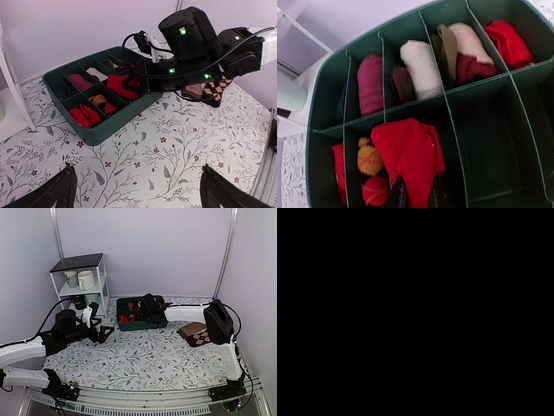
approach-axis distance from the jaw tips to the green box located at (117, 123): 203 mm.
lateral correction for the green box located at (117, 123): Left 45 mm.
